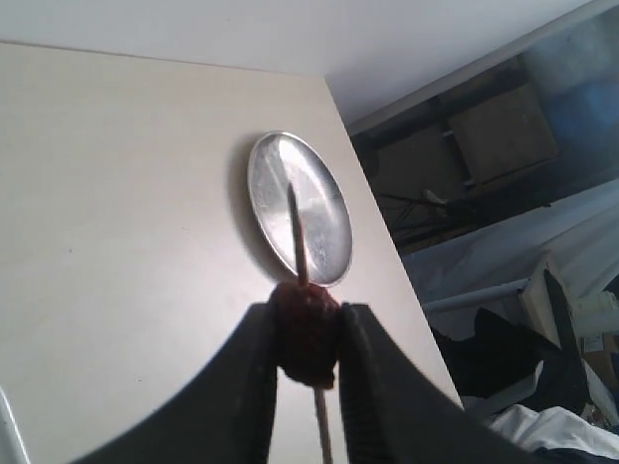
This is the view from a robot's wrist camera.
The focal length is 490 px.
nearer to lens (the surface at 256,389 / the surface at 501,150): the surface at 256,389
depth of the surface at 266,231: 53.4 cm
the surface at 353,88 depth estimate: 99.8 cm
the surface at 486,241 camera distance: 217.1 cm
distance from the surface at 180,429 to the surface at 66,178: 34.9 cm
